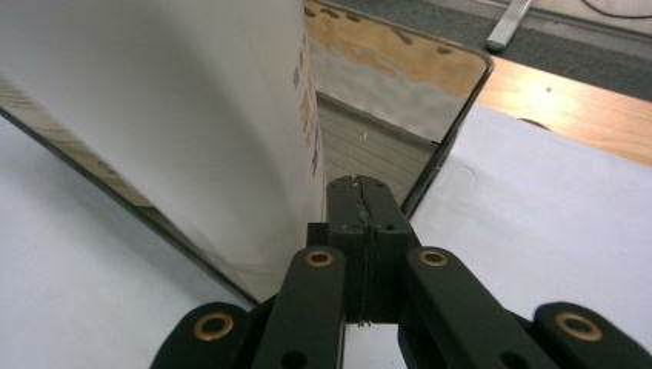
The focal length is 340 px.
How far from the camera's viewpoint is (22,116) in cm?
14.1

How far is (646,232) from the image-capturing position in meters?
0.19

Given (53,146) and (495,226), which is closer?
(53,146)

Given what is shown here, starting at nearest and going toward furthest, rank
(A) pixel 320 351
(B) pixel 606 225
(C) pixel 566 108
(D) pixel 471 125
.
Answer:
(A) pixel 320 351 < (B) pixel 606 225 < (D) pixel 471 125 < (C) pixel 566 108

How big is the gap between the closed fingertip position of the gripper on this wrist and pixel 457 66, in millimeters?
110

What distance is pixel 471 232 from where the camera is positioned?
19.4cm

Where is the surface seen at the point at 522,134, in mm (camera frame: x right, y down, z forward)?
(133, -34, 226)

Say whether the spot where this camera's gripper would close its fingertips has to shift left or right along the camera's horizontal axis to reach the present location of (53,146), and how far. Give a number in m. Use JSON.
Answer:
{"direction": "left", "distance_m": 0.131}

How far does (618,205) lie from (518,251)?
70mm

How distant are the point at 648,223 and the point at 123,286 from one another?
30.2cm

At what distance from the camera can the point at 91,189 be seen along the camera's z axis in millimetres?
227

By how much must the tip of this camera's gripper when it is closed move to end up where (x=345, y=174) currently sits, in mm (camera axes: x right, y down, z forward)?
(4, -13, 107)

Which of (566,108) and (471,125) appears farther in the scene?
(566,108)

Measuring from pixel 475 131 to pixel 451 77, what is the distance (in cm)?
6.4

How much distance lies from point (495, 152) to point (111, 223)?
0.25 metres

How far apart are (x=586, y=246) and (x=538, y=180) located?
0.04 meters

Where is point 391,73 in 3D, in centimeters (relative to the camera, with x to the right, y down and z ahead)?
(4.0, -6.7, 20.3)

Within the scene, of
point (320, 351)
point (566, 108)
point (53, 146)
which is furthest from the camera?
point (566, 108)

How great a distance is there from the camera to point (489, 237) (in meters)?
0.19

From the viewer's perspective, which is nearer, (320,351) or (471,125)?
(320,351)

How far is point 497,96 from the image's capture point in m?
0.27

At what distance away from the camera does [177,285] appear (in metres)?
0.19

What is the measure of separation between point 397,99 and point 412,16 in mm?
1306

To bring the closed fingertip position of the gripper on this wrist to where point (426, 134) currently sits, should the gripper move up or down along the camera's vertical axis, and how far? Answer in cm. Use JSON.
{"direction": "up", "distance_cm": 4.0}

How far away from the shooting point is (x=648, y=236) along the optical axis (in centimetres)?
18.5

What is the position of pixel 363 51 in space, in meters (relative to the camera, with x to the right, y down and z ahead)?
(0.023, -0.080, 0.203)

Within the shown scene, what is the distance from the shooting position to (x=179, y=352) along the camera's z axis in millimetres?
51
